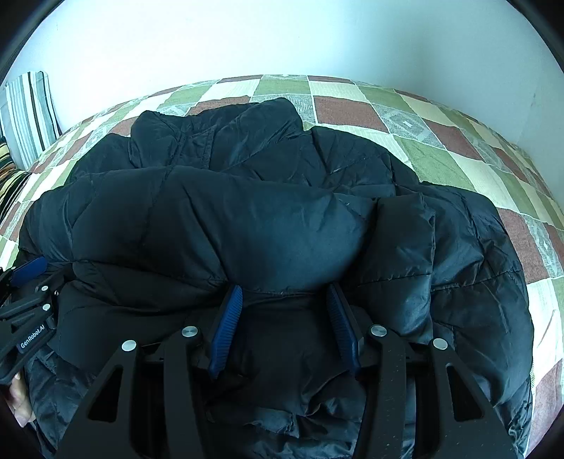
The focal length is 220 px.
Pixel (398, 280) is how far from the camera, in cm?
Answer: 9.3
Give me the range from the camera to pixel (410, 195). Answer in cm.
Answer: 11.3
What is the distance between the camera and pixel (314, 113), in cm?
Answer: 26.0
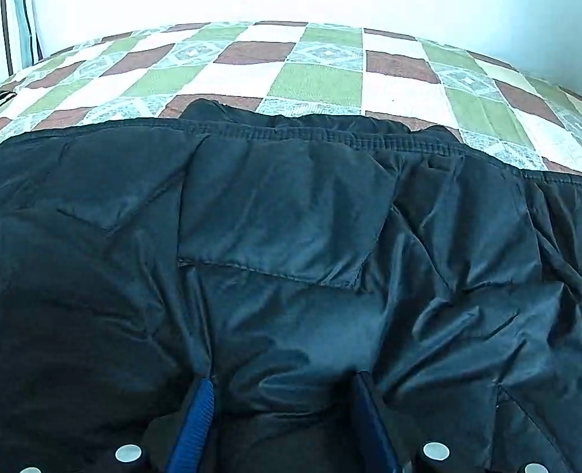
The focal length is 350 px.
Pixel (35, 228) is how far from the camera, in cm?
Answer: 12.3
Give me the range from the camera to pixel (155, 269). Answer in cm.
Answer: 12.5
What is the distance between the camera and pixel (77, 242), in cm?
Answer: 12.4
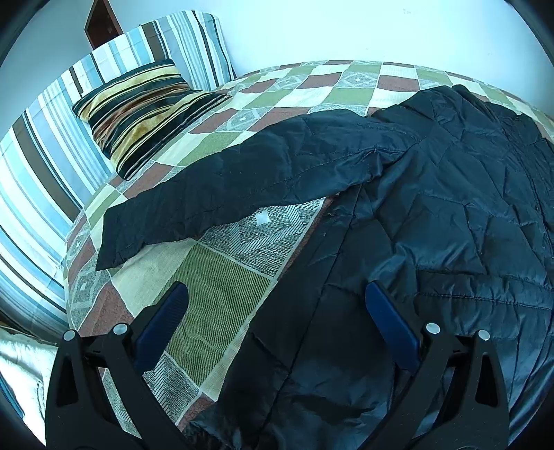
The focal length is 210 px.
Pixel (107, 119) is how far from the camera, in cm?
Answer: 41.3
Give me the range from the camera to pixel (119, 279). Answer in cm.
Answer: 20.9
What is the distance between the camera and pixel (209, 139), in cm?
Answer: 39.2
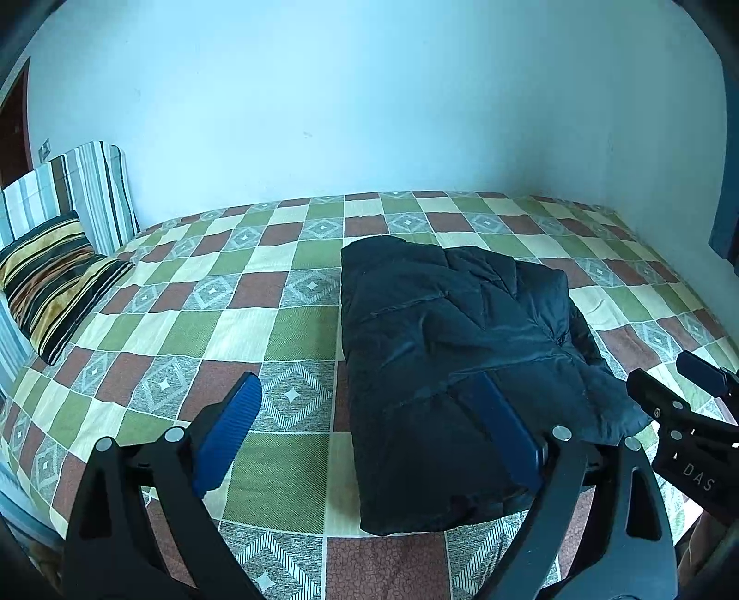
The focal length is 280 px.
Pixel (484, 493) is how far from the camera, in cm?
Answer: 12.9
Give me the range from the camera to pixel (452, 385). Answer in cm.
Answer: 19.8
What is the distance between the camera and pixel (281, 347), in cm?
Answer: 38.0
